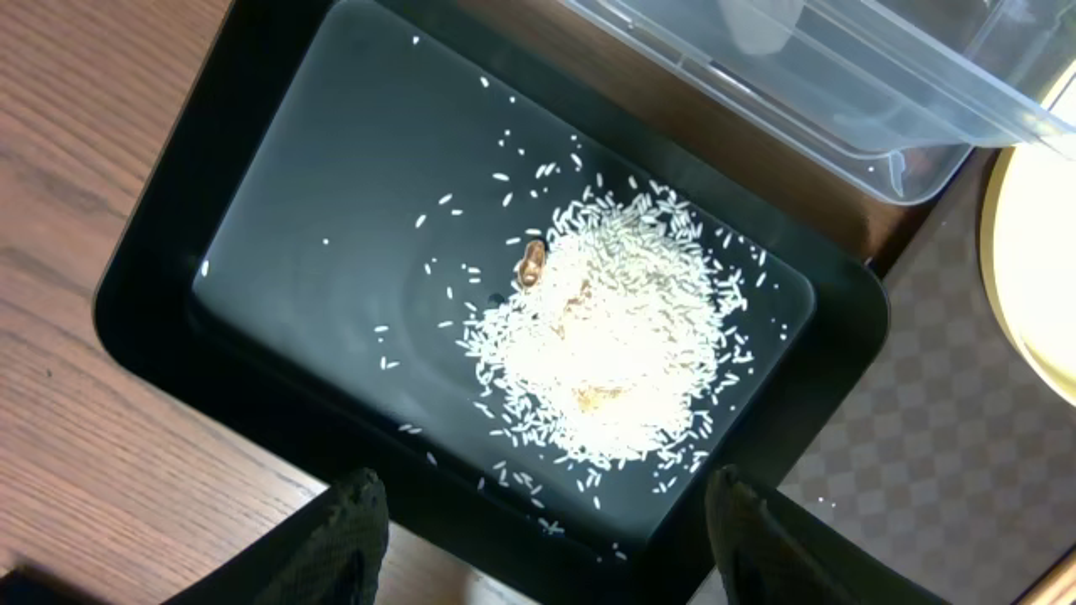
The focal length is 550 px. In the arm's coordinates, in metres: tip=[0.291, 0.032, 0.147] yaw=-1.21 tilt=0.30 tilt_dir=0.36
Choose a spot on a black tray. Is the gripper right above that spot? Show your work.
Black tray: at (256, 347)
Spot straight below the gripper: (540, 327)
Error right in the image ≈ -0.133 m
Error up in the image ≈ -0.012 m
Image right, in the arm's axes = (cos(yaw), sin(yaw)) = (cos(-1.21), sin(-1.21)) = (0.353, -0.936)
Image up, in the arm's axes = (-sin(yaw), cos(yaw)) = (0.936, 0.353)
Move = error right × image right + error up × image up = -0.133 × (0.353, -0.936) + (-0.012) × (0.936, 0.353) = (-0.058, 0.120) m
Target = tip + move = (0.291, 0.032) + (-0.058, 0.120) = (0.233, 0.152) m
Length of the move = √((-0.058)² + 0.120²) = 0.133 m
Lined up (within 0.02 m)? 0.133 ≥ 0.02, so no
